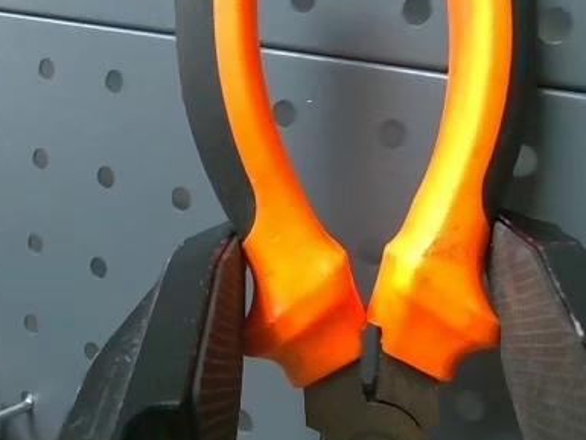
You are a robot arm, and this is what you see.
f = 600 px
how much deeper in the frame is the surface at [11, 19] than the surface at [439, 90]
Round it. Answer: 5cm, approximately.
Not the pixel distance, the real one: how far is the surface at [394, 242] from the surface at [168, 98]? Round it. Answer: My estimate is 7cm.
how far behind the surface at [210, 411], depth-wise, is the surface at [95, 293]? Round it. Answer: Around 9cm deeper.
